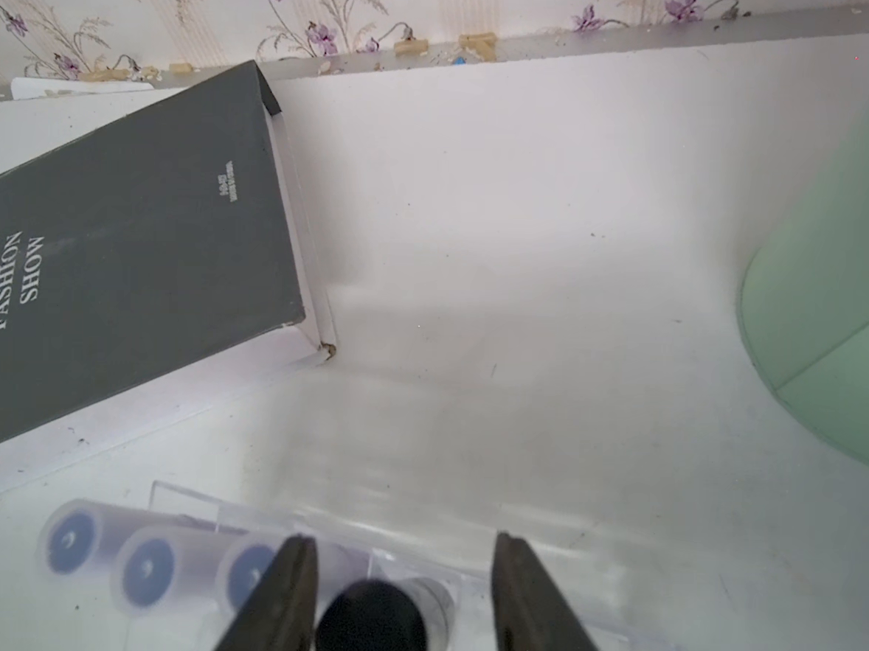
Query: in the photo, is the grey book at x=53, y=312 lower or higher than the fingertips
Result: higher
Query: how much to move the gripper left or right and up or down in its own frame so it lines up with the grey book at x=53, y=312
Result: left: 165 mm, down: 30 mm
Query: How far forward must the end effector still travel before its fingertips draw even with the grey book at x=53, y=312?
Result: 141 mm
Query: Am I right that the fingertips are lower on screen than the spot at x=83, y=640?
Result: no
